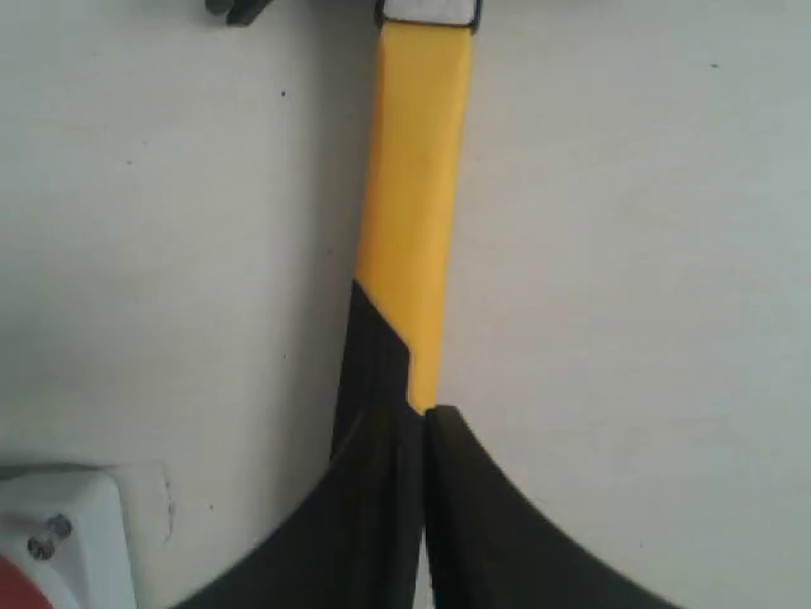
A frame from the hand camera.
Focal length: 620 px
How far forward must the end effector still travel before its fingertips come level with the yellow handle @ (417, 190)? 60 millimeters
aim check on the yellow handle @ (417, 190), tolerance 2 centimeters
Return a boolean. false
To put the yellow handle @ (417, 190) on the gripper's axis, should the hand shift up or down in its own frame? up
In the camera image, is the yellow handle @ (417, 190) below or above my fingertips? above
